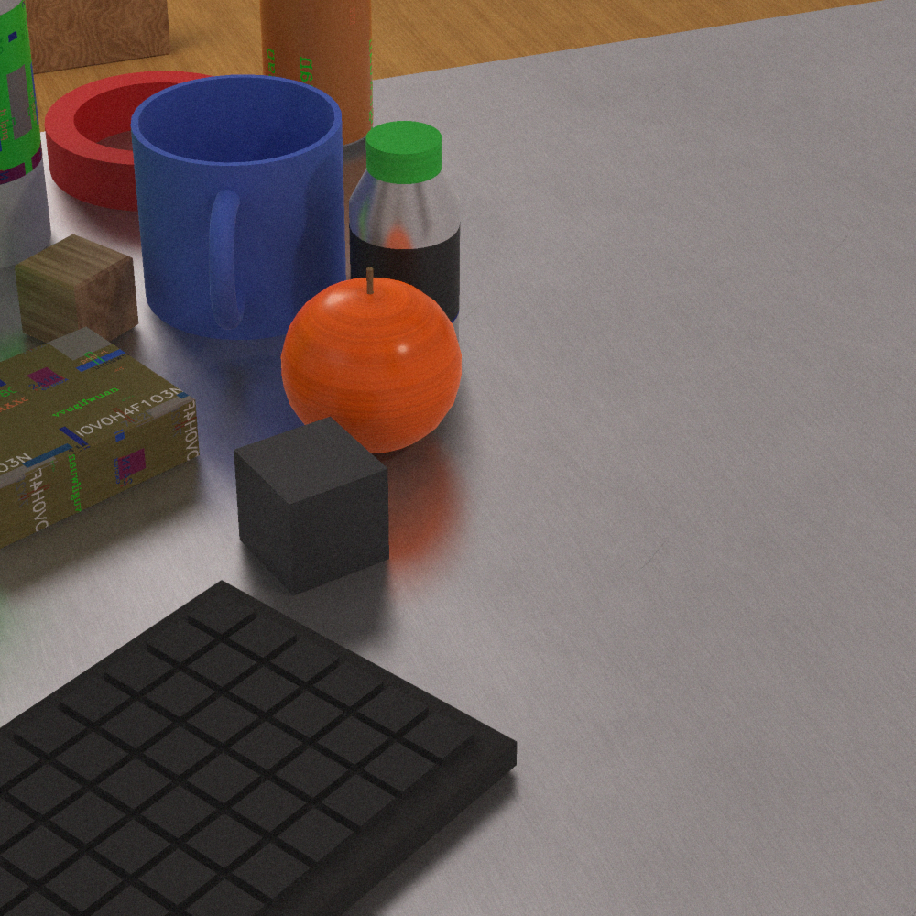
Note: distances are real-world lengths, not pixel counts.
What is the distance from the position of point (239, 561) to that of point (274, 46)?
0.336 metres

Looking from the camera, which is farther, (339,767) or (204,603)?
(204,603)

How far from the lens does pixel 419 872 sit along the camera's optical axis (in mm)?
640

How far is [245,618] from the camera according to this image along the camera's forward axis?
714 millimetres

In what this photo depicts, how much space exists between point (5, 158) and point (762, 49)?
43.4cm

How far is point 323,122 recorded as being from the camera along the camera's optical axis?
2.976 ft

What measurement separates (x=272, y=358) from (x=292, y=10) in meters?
0.202

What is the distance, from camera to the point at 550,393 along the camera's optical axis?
860mm

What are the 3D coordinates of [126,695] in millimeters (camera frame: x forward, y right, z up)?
(680, -106, -76)

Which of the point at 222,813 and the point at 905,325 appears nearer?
the point at 222,813

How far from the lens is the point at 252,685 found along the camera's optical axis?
684 mm

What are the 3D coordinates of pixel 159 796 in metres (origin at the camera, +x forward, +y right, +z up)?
(0.646, -0.090, -0.103)

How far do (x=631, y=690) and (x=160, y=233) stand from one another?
300mm

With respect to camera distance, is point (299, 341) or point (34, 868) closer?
point (34, 868)

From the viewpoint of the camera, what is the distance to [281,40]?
1005 mm

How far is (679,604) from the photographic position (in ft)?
2.454

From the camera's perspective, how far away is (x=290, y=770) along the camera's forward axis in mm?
652
